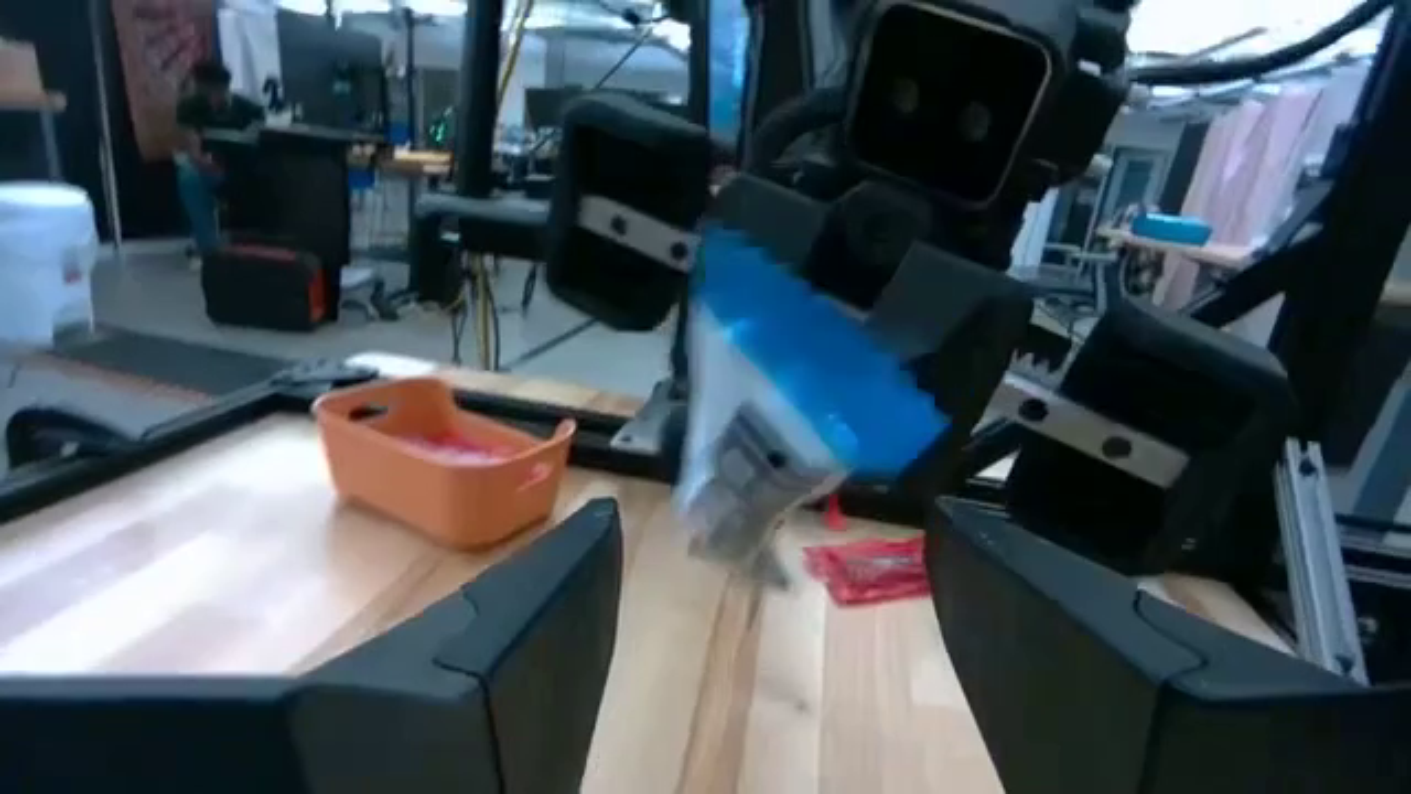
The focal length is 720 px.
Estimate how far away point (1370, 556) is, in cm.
52.9
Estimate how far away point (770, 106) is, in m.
0.465
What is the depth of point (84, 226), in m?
3.169
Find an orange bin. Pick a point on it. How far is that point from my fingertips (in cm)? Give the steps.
Where the fingertips would meet: pixel (778, 528), depth ≈ 11.0 cm
Orange bin: pixel (433, 464), depth ≈ 39.6 cm
Ahead = object depth − fingertip depth = 39.6 − 11.0 = 28.6 cm
Right of the fingertips ≈ -16.5 cm
Down from the fingertips ≈ 1.5 cm
Straight-line distance = √(ahead² + right² + down²) = √(28.6² + (-16.5)² + 1.5²) = 33.1 cm
